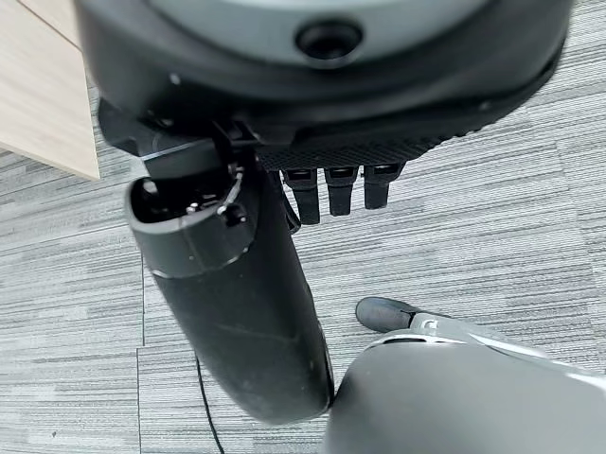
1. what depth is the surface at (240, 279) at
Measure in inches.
approx. 2.7 in
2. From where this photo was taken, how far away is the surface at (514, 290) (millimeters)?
approx. 541 mm
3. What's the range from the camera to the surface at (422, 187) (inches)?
approx. 23.9 in
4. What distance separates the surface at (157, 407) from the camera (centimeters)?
approx. 68.3 cm
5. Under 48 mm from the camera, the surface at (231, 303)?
no
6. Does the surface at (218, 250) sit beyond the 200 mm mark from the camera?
no
